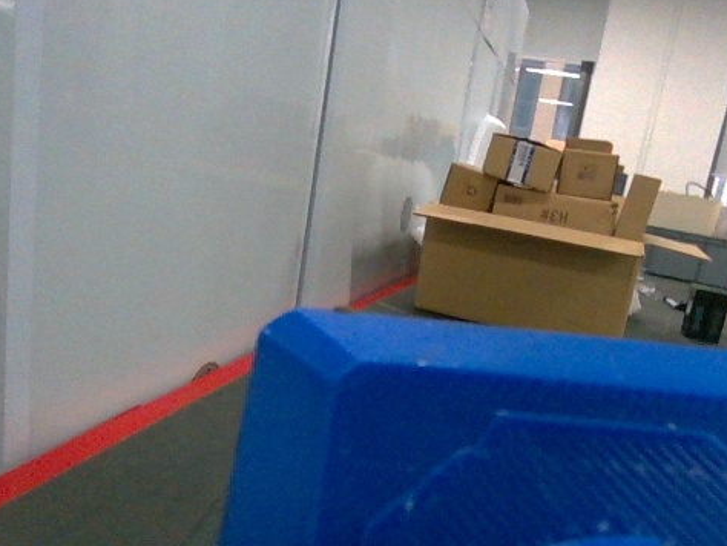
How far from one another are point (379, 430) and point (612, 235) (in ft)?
4.495

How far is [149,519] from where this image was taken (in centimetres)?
55.6

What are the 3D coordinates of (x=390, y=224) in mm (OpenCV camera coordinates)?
(74, -129, 1669)

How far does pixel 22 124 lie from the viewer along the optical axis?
574 mm

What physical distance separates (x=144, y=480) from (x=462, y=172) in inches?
41.26

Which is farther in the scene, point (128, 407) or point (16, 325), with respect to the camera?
point (128, 407)

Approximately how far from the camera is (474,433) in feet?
0.217

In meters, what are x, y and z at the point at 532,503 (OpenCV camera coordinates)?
(0.019, 0.025, 0.066)

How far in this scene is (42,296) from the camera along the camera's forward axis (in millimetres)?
626

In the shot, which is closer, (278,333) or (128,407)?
(278,333)

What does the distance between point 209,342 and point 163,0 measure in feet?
1.539

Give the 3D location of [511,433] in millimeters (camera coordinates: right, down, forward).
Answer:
(16, 18, 67)

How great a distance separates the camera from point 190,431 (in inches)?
28.67

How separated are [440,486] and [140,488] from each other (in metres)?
0.610

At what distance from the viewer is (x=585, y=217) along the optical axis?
1333 millimetres

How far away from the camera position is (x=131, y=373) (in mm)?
775

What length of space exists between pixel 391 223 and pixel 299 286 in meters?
0.535

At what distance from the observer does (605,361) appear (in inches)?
2.99

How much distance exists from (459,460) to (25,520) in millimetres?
587

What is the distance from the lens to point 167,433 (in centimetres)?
72.0

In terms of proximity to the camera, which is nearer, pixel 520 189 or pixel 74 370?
pixel 74 370

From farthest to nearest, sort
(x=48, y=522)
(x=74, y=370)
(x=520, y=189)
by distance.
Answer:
(x=520, y=189)
(x=74, y=370)
(x=48, y=522)

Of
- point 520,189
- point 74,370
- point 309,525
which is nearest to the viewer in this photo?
point 309,525
